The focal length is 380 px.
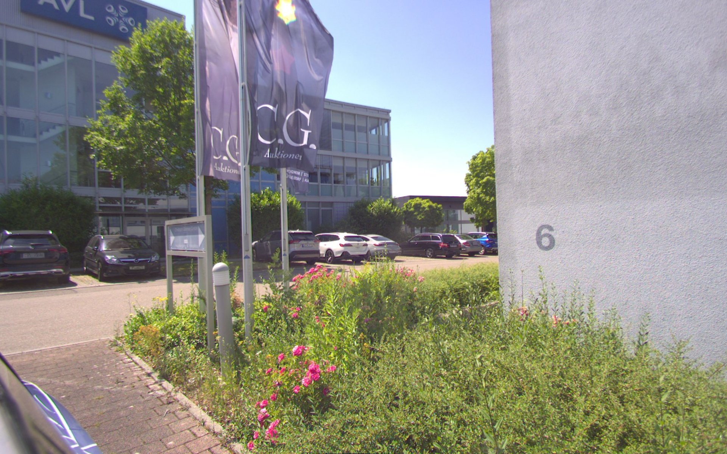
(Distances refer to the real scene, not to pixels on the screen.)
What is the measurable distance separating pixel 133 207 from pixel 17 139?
19.0ft

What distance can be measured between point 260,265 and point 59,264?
287 inches

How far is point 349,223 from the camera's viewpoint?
2767 cm

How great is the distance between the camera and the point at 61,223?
15989 mm

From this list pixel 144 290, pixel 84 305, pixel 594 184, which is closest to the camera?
pixel 594 184

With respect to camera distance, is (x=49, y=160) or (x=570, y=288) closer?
(x=570, y=288)

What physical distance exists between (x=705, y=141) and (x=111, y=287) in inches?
527

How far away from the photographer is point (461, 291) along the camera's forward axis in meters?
9.03

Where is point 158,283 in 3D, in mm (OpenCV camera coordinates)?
(-6262, 1783, 11883)

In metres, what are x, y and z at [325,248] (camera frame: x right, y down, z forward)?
(-1.64, 1.10, 18.81)

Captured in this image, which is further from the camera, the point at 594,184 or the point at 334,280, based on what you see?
the point at 334,280

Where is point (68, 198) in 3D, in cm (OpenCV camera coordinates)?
(-1261, -114, 1648)

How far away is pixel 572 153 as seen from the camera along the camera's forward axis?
5544mm

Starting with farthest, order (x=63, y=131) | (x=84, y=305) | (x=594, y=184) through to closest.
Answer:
(x=63, y=131) > (x=84, y=305) > (x=594, y=184)

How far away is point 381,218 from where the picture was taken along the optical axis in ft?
90.1

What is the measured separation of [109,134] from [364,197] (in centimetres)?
1767

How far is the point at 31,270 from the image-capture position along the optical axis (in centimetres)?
1060

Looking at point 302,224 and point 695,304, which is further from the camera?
point 302,224

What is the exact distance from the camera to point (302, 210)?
79.7 ft

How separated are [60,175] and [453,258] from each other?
22.6 meters

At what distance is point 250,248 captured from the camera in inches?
181

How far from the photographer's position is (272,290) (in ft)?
35.5

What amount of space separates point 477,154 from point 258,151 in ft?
107
